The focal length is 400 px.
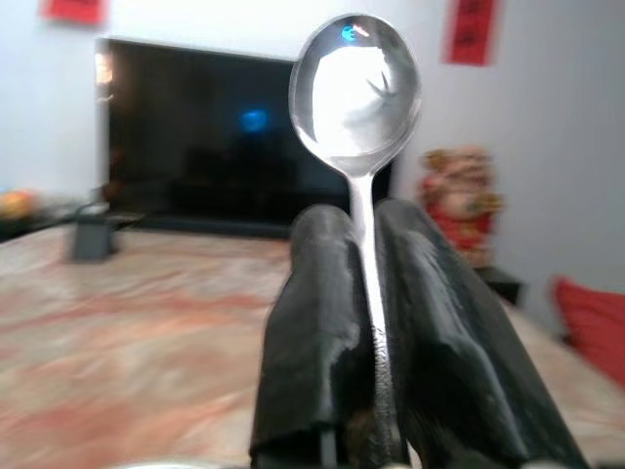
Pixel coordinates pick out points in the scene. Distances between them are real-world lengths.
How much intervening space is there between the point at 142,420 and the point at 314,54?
0.282 meters

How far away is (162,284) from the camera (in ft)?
1.750

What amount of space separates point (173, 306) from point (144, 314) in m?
0.035

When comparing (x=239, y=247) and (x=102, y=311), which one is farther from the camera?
(x=239, y=247)

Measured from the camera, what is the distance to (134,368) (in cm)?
34.5

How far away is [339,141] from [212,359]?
12.02 inches

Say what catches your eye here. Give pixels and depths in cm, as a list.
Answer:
- spoon [356, 88]: 12.1 cm

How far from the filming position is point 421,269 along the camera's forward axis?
67 mm

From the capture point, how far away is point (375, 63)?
0.121 m

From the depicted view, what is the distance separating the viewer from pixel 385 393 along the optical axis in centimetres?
7.1

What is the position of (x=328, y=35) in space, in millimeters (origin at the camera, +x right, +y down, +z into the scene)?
(6, -61, 123)

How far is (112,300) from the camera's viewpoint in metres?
0.472

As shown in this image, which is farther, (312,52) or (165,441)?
(165,441)

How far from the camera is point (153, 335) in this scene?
403 mm

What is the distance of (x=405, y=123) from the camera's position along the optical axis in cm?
11.7

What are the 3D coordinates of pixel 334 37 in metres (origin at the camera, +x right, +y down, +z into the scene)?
(0.008, -0.060, 0.122)

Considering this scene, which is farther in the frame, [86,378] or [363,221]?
[86,378]

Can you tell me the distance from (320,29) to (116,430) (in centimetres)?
28.9
